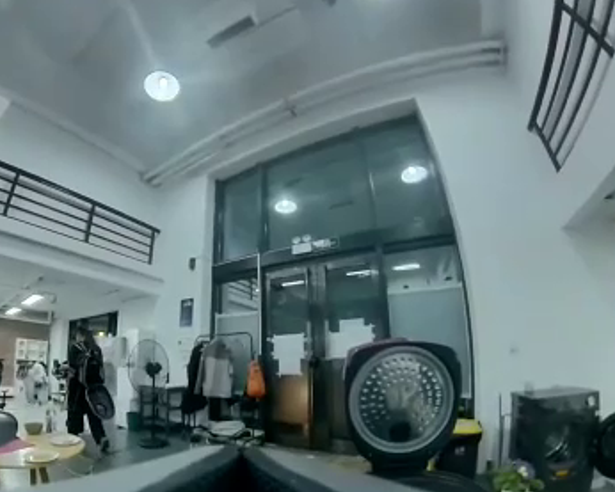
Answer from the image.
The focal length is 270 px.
> Say the depth of the spot at (276, 246). Measure in metres. Round it. Digits only.
4.0
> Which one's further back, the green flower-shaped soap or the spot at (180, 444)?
Not in this picture.
